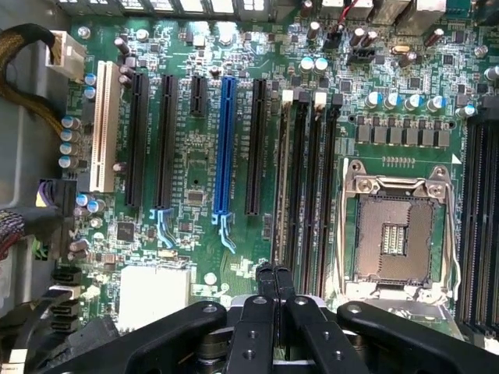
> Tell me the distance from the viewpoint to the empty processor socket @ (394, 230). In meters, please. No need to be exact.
0.20m
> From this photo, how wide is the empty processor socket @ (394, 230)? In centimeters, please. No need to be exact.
5cm
